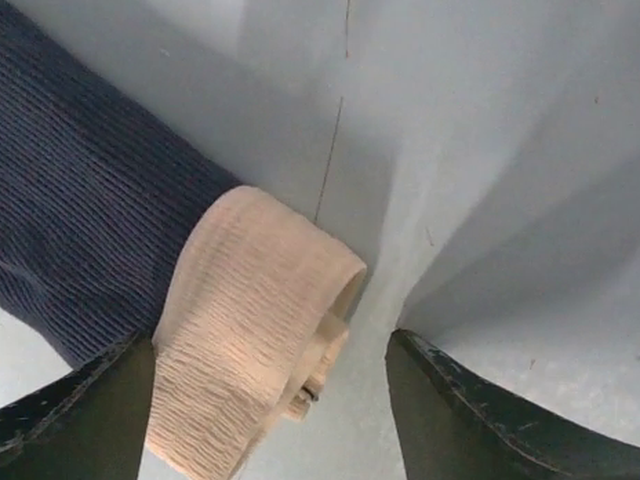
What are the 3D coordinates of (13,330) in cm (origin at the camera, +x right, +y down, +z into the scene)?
(-14.1, 4.2, 26.1)

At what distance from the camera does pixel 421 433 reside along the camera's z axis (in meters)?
0.119

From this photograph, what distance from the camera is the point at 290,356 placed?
134 millimetres

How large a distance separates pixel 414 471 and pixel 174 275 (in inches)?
2.75

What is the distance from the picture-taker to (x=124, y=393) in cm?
11.4

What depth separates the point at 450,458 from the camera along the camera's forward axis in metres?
0.100

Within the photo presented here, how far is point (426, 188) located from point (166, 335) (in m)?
0.071

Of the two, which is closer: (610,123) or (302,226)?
(610,123)

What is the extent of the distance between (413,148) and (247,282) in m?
0.047

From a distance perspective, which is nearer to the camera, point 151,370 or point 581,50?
point 581,50

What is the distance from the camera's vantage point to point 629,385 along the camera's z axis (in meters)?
0.127

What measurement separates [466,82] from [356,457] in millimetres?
115

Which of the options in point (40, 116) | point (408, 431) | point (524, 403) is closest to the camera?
point (524, 403)

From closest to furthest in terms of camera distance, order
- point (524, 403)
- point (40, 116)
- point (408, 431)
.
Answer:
1. point (524, 403)
2. point (408, 431)
3. point (40, 116)

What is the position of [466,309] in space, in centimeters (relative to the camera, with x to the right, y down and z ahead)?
(3.4, 1.6, 13.9)

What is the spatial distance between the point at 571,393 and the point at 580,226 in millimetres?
40

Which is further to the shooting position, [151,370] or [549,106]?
[151,370]

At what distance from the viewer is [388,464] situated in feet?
0.570

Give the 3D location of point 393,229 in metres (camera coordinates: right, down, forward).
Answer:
(0.017, -0.002, 0.140)

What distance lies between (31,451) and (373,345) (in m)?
0.100

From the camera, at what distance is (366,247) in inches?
5.76

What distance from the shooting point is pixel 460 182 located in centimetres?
12.8

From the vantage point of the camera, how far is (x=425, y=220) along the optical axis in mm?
135
